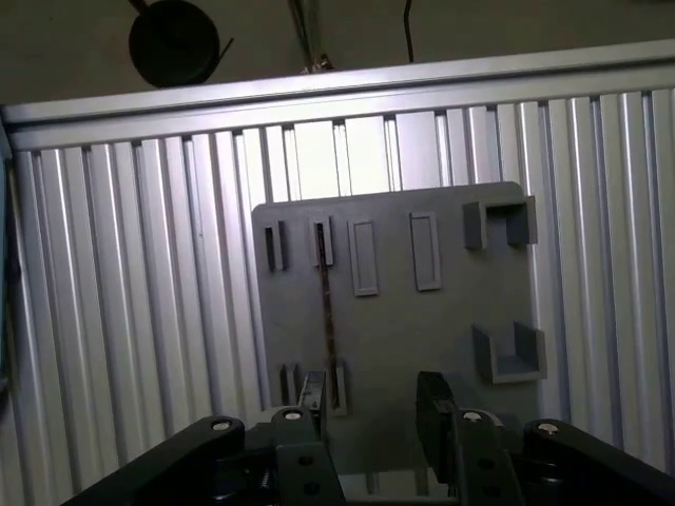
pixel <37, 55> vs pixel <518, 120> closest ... pixel <518, 120>
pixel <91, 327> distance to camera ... 0.328 meters
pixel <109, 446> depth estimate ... 0.331 meters
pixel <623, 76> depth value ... 0.318 meters
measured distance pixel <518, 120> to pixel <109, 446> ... 0.414 meters
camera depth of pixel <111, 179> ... 0.324 meters
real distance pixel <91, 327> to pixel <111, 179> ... 0.118 meters
